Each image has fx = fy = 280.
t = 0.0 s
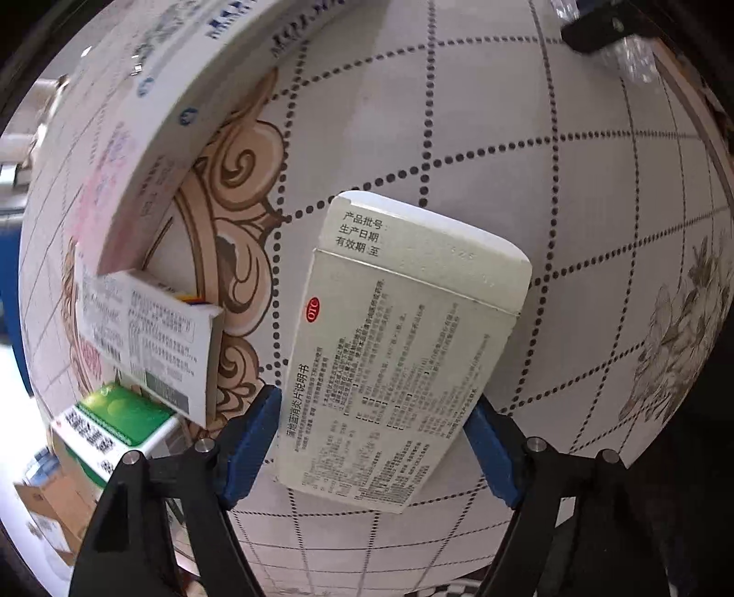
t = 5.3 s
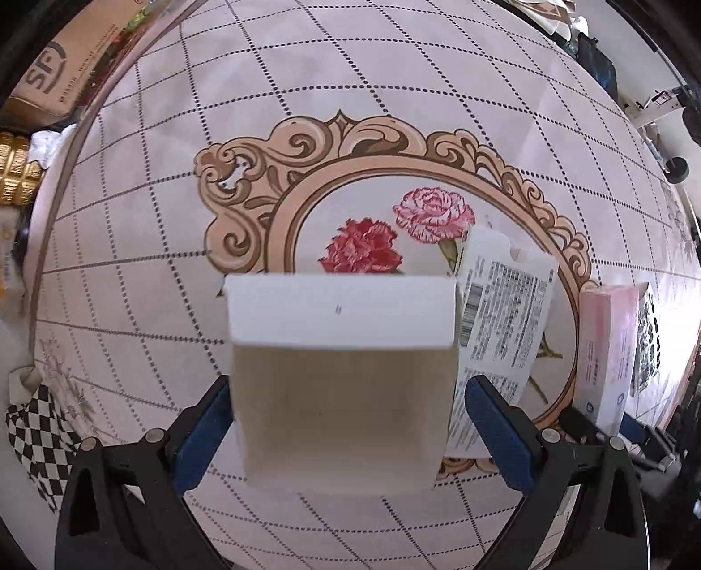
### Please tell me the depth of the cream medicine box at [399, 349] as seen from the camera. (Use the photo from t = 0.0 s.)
10.0 centimeters

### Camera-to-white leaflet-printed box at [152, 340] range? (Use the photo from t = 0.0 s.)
11.5 centimeters

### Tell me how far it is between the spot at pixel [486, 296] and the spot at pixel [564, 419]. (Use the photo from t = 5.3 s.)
13.6 centimeters

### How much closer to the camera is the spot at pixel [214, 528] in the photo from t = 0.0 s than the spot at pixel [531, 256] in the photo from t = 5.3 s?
10.0 centimeters

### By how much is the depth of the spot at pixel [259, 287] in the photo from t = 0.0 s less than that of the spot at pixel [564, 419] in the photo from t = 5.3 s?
4.5 centimeters

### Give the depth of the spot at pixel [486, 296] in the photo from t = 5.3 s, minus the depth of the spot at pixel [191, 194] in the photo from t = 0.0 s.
4.5 centimeters

